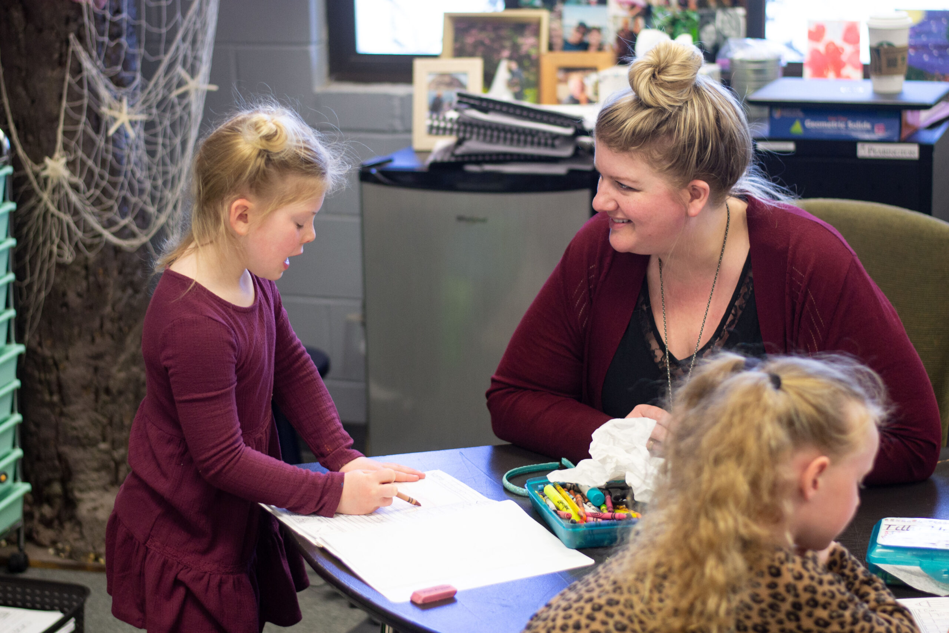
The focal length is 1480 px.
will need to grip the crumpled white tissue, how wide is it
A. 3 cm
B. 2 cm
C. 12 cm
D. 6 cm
C.

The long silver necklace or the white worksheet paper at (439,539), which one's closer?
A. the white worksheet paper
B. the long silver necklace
A.

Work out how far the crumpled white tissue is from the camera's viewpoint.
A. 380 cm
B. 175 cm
B.

